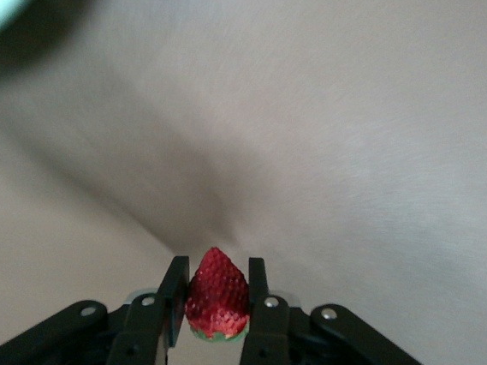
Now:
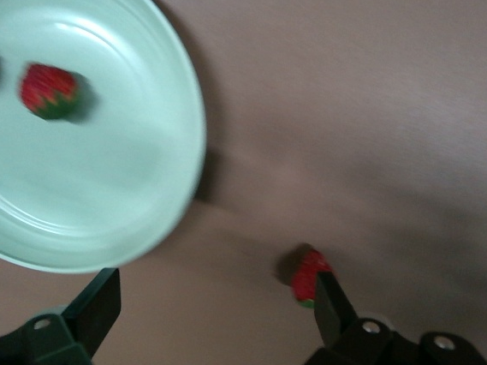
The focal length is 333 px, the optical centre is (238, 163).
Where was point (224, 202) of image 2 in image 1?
[82, 59]
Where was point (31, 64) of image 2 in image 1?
out of view
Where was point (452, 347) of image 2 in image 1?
on the gripper
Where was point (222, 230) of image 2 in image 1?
[67, 97]
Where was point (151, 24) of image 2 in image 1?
out of view
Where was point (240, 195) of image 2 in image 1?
[105, 57]
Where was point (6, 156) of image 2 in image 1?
out of view
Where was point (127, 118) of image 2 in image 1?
out of view
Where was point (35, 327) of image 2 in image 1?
on the gripper
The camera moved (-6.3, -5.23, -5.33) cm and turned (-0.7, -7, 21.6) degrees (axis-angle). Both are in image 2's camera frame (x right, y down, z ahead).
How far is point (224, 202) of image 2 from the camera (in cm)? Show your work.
Same point in image 1: (82, 59)
Lens distortion: small
Without the rotation = (82, 59) rotated by (0.7, 7, -21.6) degrees = (102, 114)
Disparity in x = 102 - 224 = -122 px
Pixels from centre = 102 - 238 = -136 px
Depth = (focal length * move right - pixels from centre * move ahead) / disparity = (333 * (-6.3) - (-136) * (-5.33)) / (-122) = (-2097.9 - 724.88) / (-122) = -2822.78 / (-122) = 23.1 cm
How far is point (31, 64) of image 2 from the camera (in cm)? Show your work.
Same point in image 1: out of view, so can't triangulate
Estimated depth ~ 19.4 cm
